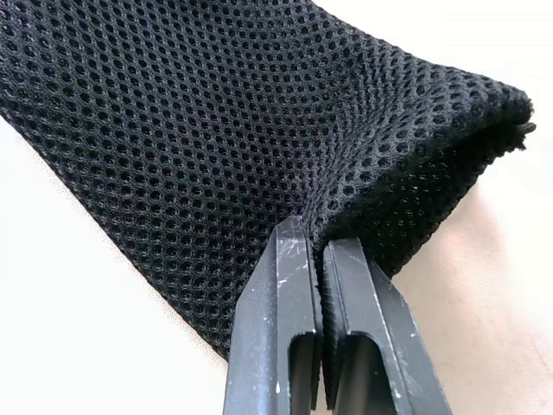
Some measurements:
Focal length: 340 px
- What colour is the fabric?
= Black
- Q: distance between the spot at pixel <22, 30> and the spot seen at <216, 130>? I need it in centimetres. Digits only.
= 5.8
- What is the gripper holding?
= It is pinching a piece of mesh fabric.
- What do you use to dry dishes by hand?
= A tea towel
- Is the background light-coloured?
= Yes, the background is pale.
